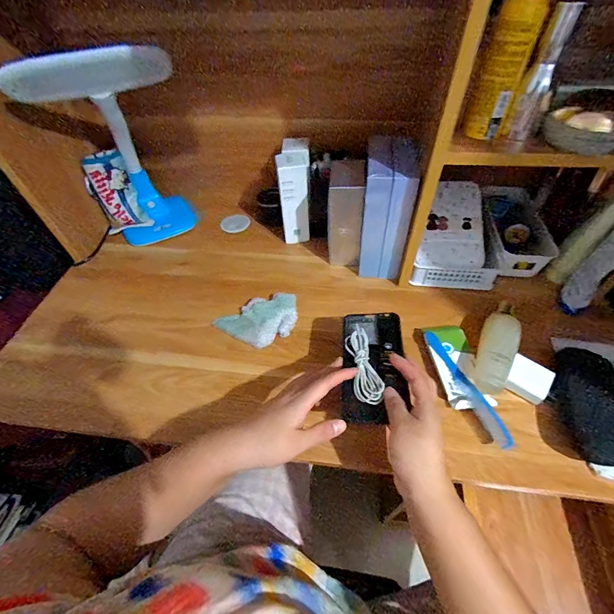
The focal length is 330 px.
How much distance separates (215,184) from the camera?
0.747 metres

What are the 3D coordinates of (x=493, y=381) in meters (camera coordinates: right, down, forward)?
(0.241, 0.096, 0.425)

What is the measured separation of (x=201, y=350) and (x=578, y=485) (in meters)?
0.532

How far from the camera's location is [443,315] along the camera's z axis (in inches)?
21.91

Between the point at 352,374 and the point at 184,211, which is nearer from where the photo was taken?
the point at 352,374

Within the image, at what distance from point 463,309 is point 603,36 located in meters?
0.363

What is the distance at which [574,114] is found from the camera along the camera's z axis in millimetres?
372

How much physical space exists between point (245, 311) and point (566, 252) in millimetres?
535

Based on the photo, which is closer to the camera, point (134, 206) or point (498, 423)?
point (498, 423)

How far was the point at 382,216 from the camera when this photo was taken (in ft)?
1.687

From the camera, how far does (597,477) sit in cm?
38.7

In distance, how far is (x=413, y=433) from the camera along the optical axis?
1.091 feet

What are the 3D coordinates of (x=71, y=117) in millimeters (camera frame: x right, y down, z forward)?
(-393, -317, 549)

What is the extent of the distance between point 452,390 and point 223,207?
24.52 inches

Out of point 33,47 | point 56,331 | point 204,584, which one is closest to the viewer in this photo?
point 204,584

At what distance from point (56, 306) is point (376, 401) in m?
0.571

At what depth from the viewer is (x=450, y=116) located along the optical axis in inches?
14.64

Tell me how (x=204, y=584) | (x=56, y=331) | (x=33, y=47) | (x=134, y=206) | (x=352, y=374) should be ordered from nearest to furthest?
(x=204, y=584), (x=352, y=374), (x=33, y=47), (x=56, y=331), (x=134, y=206)

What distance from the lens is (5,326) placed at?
2.867 ft

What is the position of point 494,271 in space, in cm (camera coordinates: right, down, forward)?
(31.9, -6.1, 55.9)

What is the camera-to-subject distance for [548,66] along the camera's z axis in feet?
1.181

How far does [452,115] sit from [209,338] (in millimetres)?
456

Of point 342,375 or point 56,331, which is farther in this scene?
point 56,331
